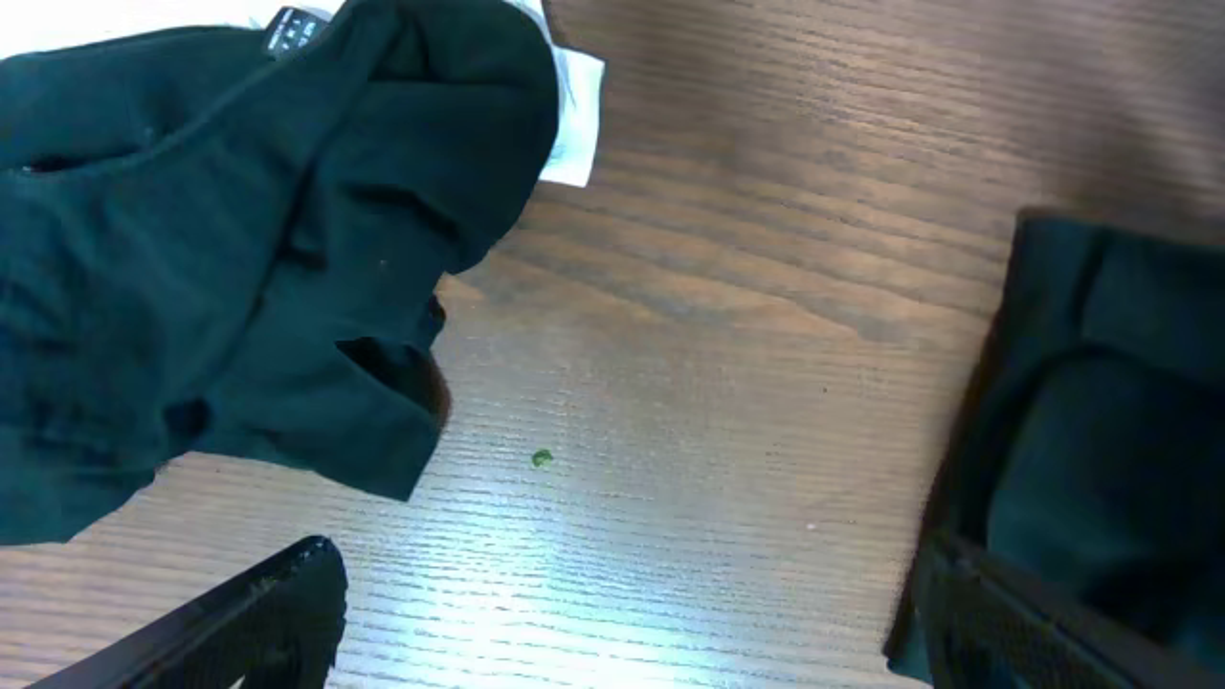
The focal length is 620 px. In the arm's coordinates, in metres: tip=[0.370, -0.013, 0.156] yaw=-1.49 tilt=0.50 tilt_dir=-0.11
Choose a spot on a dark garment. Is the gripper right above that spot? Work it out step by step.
Dark garment: pixel (1078, 487)
Where the gripper would land: (573, 440)
Error right in the picture ≈ 0.209 m
Error up in the picture ≈ -0.018 m
Picture right, in the arm's axes = (cos(yaw), sin(yaw)) = (cos(-1.49), sin(-1.49)) = (0.081, -0.997)
Picture up, in the arm's axes = (-sin(yaw), cos(yaw)) = (0.997, 0.081)
Move = error right × picture right + error up × picture up = 0.209 × (0.081, -0.997) + (-0.018) × (0.997, 0.081) = (-0.001, -0.210) m
New position = tip + move = (0.370, -0.013) + (-0.001, -0.210) = (0.369, -0.223) m
Distance to move = √((-0.001)² + (-0.210)²) = 0.210 m
Lined up (within 0.02 m)? 0.210 ≥ 0.02, so no
